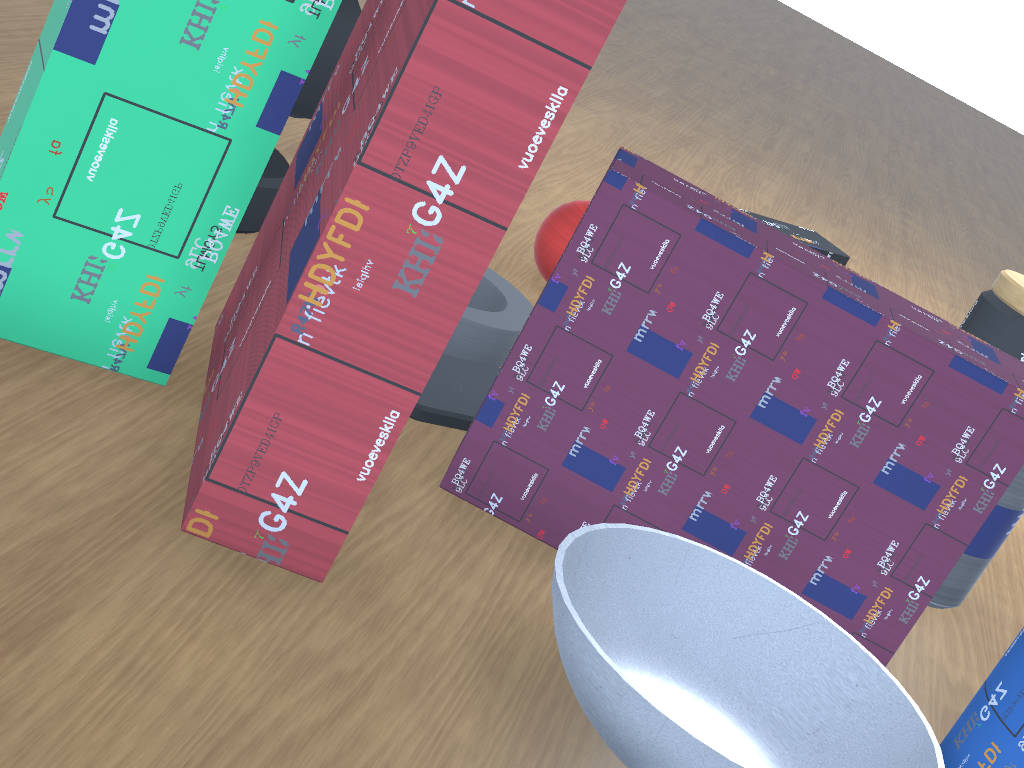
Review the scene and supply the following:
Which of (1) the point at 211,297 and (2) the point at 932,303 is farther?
(2) the point at 932,303

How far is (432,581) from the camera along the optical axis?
640 millimetres

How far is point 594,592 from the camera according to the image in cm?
63.8

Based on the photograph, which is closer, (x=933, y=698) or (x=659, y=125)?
(x=933, y=698)

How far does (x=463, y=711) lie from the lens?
0.567 metres

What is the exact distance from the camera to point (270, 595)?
0.573 meters

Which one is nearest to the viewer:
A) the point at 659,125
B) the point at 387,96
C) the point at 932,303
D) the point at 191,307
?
the point at 387,96

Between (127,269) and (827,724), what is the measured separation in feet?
1.094

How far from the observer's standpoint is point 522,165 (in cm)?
53.9

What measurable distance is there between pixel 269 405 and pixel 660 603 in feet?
0.635

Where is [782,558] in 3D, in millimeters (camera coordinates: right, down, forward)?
(118, 76, 707)

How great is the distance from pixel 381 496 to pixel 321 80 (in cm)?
28.4

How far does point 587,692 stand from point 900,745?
14.2cm

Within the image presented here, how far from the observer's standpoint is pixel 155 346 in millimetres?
667

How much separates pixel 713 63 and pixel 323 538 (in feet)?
7.335

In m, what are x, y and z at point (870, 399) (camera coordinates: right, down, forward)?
(0.151, 0.007, 0.680)

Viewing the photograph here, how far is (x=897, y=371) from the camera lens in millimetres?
675

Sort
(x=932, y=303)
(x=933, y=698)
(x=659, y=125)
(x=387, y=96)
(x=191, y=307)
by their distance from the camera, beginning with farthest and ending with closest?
(x=659, y=125)
(x=932, y=303)
(x=933, y=698)
(x=191, y=307)
(x=387, y=96)

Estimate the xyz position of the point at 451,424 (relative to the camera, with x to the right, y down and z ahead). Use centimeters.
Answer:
(-2.9, 2.0, 78.3)

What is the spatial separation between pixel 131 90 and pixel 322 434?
15.5cm

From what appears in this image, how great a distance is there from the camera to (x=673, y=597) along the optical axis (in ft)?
2.184

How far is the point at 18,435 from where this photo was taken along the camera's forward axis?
58.7 cm

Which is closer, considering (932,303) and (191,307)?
(191,307)
